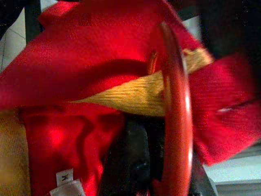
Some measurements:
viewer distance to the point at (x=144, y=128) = 2.6 inches.
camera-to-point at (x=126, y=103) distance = 2.7 inches.
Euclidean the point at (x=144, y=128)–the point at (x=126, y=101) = 0.5 inches.
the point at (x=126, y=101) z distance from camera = 2.7 inches.
